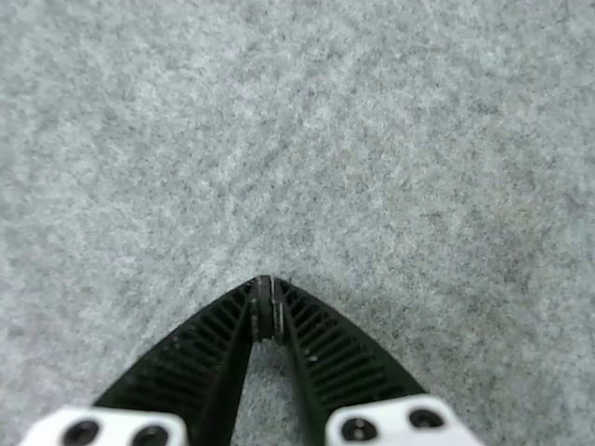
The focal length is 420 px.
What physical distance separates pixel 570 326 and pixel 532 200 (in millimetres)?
42

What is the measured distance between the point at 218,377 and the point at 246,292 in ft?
0.113

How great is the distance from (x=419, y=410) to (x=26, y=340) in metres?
0.109

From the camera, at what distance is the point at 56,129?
128mm

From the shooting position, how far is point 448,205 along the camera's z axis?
0.444 ft

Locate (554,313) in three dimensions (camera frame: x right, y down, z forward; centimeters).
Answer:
(8.6, 3.1, 13.5)

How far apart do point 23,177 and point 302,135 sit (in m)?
0.085

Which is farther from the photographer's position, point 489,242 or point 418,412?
point 489,242

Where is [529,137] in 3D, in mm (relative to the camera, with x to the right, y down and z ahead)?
(81, -26, 140)

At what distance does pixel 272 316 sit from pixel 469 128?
8.8cm

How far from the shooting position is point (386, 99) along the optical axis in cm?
13.7

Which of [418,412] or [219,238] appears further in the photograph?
[219,238]

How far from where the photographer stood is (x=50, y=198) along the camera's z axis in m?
0.126

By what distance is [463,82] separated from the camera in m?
0.140

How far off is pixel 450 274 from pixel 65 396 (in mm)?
120

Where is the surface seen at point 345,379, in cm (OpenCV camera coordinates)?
(1.2, 3.3, 8.4)

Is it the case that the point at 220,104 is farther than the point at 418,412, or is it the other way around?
the point at 220,104

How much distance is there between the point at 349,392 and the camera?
8.1 cm

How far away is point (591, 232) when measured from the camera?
139 mm

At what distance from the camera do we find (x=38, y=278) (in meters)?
0.123

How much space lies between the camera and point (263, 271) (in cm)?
13.0
